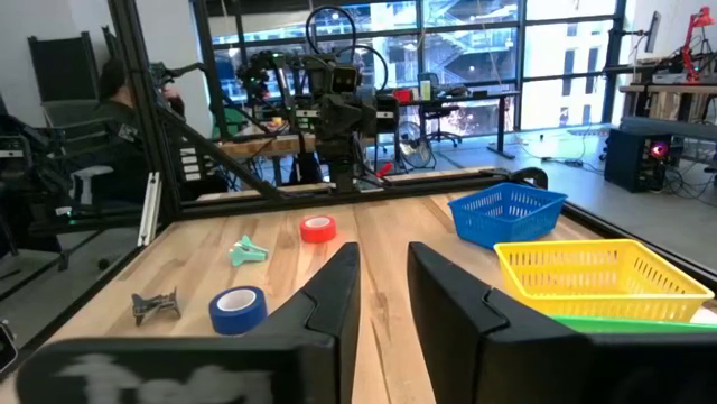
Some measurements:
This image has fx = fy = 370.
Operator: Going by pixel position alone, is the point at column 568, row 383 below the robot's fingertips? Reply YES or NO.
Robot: YES.
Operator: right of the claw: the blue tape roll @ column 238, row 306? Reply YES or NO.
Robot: NO
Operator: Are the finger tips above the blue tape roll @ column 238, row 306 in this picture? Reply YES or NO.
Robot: YES.
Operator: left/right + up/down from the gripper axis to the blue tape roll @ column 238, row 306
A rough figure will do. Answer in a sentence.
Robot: Move the gripper 14 centimeters to the left and 20 centimeters down.
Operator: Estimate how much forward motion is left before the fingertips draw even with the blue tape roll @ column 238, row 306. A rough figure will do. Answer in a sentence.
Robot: The approach depth from the fingertips to the blue tape roll @ column 238, row 306 is about 25 centimeters.
